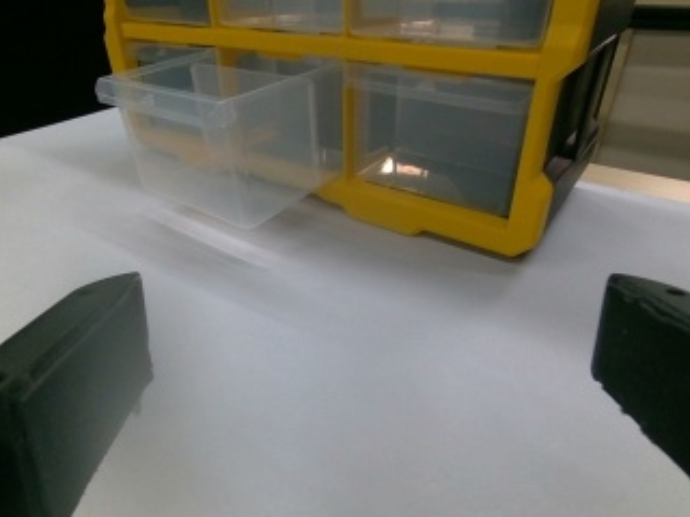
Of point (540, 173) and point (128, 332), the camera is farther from point (540, 173).
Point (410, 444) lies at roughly 19 cm from the camera.
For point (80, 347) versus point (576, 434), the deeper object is point (576, 434).
